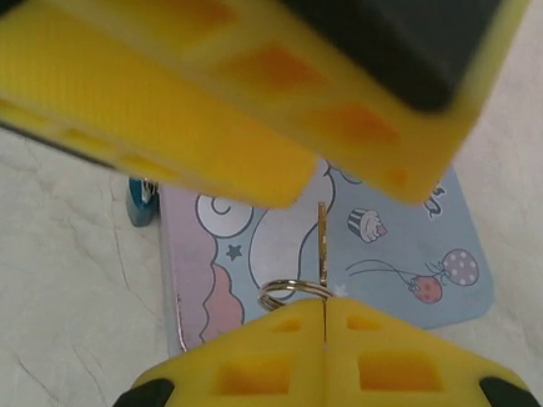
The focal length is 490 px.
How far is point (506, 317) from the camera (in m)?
0.286
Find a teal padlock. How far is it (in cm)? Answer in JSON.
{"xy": [141, 196], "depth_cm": 22.0}
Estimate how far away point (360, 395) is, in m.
0.061
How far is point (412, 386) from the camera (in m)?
0.074
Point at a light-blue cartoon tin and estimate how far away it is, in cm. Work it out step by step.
Position in the image: (423, 252)
Opposite edges: (164, 267), (477, 235)
Size in pixels = √((477 − 164)² + (267 − 235)²) = 315 px
Actual size ≈ 13.0 cm
Depth = focal length × actual size / size in pixels = 490 × 13.0 / 315 = 20.2 cm
